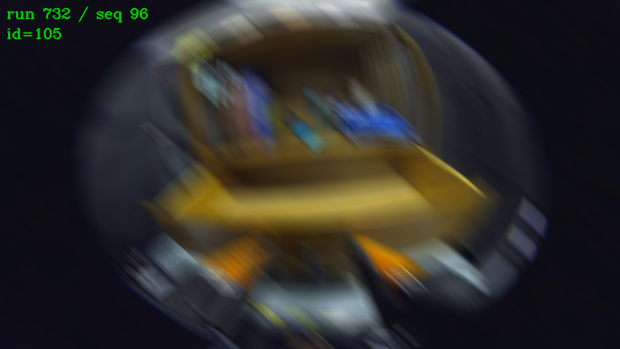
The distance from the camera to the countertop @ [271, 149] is 0.36 metres.
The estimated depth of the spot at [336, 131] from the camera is 0.50 metres.
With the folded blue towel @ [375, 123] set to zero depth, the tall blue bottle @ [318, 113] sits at 0.19 metres.
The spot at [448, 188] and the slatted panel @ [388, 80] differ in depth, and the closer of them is the spot at [448, 188].
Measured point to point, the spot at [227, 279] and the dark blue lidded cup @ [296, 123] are 0.53 metres apart.
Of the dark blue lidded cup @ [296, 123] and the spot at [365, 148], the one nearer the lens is the spot at [365, 148].
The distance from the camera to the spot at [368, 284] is 0.08 metres.
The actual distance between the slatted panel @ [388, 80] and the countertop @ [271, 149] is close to 0.44 metres.
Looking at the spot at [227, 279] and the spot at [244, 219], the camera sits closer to the spot at [227, 279].
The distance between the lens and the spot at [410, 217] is 0.13 metres.
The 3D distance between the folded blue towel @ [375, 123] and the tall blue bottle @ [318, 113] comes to 0.25 metres.
